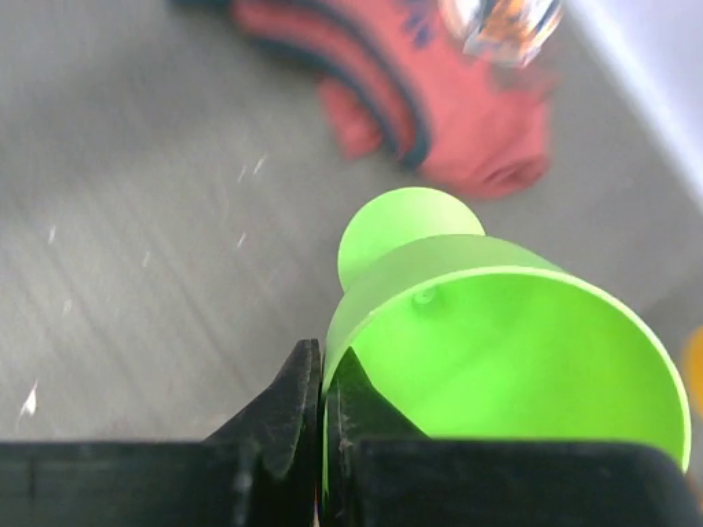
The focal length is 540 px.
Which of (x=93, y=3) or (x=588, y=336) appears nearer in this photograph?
(x=588, y=336)

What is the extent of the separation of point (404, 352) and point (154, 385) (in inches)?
10.46

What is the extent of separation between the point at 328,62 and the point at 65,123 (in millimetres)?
211

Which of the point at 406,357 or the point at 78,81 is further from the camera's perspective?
the point at 78,81

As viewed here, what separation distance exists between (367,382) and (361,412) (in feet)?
0.06

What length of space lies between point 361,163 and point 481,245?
344mm

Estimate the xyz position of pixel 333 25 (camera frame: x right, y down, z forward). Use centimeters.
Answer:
(-1.4, -18.7, 43.1)

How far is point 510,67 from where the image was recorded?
0.50m

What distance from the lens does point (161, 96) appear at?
0.43 metres

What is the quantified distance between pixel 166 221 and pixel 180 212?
0.01 meters

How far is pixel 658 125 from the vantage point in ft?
1.82

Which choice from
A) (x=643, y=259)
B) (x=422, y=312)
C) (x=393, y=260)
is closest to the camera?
(x=393, y=260)

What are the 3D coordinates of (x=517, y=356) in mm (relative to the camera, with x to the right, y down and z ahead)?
(51, 29, 165)

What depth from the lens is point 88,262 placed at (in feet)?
1.28

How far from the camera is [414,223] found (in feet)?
0.82

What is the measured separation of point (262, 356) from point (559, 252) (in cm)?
28.1

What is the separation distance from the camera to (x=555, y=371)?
153 mm

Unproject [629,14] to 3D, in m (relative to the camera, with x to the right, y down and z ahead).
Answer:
(0.272, -0.244, 0.544)

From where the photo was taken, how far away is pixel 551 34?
536mm

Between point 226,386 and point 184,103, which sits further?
point 184,103

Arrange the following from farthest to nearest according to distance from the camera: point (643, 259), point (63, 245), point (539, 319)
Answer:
1. point (643, 259)
2. point (63, 245)
3. point (539, 319)

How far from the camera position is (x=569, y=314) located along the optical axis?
0.479ft

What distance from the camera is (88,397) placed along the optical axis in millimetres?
368
